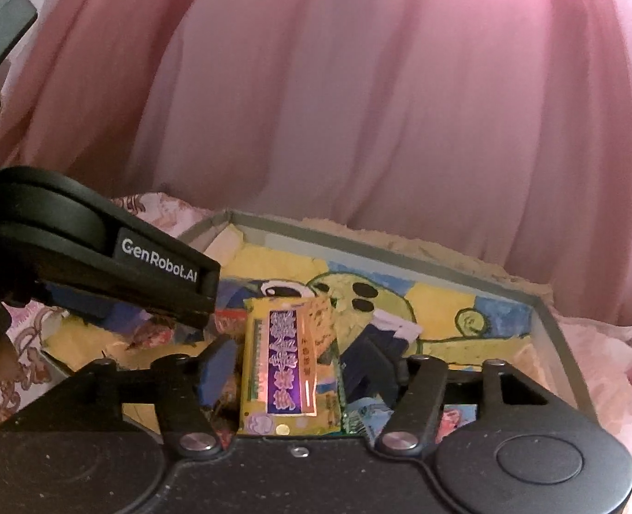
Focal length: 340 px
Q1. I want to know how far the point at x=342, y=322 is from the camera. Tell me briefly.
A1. 11.0 inches, roughly.

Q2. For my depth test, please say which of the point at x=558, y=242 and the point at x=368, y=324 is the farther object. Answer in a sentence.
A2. The point at x=558, y=242 is more distant.

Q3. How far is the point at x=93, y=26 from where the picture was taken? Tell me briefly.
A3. Estimated at 11.9 inches.

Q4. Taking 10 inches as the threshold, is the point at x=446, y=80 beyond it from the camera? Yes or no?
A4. Yes

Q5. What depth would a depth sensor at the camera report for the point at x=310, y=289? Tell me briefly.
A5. Looks like 12.3 inches.

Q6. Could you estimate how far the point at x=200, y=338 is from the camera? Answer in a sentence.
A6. I'd estimate 8.3 inches.

